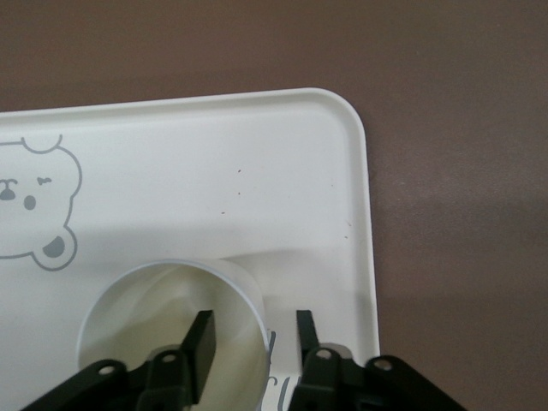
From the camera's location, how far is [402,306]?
20.7cm

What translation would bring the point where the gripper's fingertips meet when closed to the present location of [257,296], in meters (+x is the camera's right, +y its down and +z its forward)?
(0.000, -0.006, 0.036)

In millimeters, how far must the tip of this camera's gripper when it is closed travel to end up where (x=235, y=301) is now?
42

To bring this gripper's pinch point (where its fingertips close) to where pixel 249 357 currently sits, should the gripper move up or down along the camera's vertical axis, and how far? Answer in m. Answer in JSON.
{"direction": "down", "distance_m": 0.026}

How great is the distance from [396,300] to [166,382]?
0.500ft

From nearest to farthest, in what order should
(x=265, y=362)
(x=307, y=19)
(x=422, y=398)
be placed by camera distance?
(x=422, y=398) → (x=265, y=362) → (x=307, y=19)

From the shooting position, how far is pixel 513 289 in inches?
8.03

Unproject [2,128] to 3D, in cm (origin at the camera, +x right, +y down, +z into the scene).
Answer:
(-18.4, -5.3, 22.1)

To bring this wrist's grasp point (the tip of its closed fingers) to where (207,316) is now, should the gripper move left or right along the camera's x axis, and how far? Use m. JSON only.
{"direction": "left", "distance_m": 0.020}

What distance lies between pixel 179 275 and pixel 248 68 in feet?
0.462

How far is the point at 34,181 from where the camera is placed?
0.219 meters

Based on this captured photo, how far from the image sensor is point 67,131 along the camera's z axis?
219 mm

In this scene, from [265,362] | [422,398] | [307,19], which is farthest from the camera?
[307,19]

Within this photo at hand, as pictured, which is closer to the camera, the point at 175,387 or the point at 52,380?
the point at 175,387

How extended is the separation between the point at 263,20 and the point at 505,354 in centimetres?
26.3

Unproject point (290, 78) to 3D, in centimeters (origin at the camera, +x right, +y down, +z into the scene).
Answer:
(1.0, -8.4, 21.7)

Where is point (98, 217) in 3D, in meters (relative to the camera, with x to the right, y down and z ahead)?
(-0.117, 0.007, 0.216)

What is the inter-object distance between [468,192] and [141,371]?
20.4 centimetres

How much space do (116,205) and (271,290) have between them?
115 mm

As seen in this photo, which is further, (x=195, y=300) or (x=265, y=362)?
(x=195, y=300)

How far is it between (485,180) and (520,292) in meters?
0.073

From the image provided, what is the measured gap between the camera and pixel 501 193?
0.679 ft

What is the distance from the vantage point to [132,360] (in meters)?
0.162

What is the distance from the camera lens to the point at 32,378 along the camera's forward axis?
215 millimetres

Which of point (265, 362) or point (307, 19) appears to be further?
point (307, 19)

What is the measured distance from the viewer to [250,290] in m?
0.196

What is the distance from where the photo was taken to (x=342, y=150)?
208 mm
